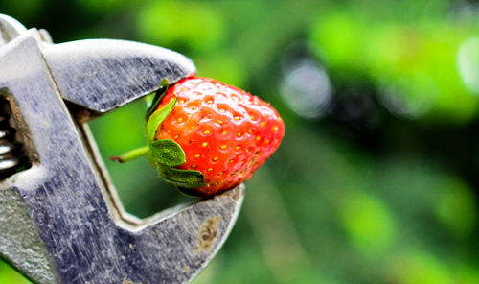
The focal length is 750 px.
Q: Ignore everything else; how wide is the strawberry stem?
A: 0.2 cm
Q: Ignore everything else; how wide is the strawberry located at 209,134?
A: 3.0 cm
Q: Ignore everything else; how wide is the wrench upper jaw located at 111,72?
A: 1.7 cm
Q: Ignore everything else; how wide is the green calyx?
A: 2.4 cm
Q: How far does the strawberry stem extend at its longest?
A: 1.1 cm
Q: How long would the strawberry located at 209,134 be if I held it up to a ruler?
A: 4.3 cm
Q: How long is it, the wrench upper jaw located at 111,72?
A: 3.6 cm
Q: How long would a straight line from the strawberry stem located at 131,154 to the green calyx located at 164,147 be?
A: 1.5 cm
